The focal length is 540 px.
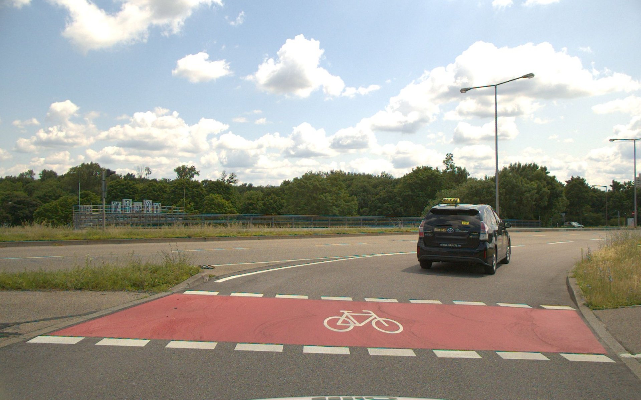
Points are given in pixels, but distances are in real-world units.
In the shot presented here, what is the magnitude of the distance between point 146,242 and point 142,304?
38.1ft

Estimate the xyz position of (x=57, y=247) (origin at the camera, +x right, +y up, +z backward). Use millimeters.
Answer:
(-7945, -1447, -15984)

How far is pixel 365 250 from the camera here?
17.9m

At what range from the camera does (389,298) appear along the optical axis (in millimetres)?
8759

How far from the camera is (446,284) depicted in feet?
34.4

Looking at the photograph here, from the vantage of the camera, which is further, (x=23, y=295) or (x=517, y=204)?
(x=517, y=204)

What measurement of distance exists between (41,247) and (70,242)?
952 millimetres

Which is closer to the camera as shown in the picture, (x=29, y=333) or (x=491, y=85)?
(x=29, y=333)

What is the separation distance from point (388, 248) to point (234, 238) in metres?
6.33

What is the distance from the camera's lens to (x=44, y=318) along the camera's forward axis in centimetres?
648

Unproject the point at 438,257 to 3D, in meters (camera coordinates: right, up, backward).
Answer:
(2.48, -1.27, -11.84)

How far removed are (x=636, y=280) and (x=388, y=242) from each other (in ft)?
44.4

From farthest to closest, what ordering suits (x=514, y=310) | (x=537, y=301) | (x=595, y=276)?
1. (x=595, y=276)
2. (x=537, y=301)
3. (x=514, y=310)

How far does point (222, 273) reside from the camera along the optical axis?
10682mm

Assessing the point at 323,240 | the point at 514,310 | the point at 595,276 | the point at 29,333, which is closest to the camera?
the point at 29,333

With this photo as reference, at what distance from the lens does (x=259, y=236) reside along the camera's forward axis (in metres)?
22.3

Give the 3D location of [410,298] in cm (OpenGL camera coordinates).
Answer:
(139, -159, -883)

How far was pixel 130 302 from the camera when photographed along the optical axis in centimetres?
772

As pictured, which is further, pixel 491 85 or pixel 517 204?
pixel 517 204

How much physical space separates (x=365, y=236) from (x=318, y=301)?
1803 cm

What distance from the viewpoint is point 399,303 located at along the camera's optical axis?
8.40 m

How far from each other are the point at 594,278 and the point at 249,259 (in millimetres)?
7844

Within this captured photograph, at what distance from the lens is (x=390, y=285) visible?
33.0 feet
